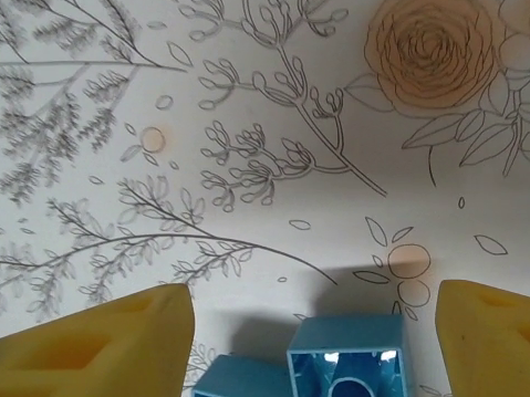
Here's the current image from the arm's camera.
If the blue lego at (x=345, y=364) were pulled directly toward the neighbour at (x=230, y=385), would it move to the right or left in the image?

left

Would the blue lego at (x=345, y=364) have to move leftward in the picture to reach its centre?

yes

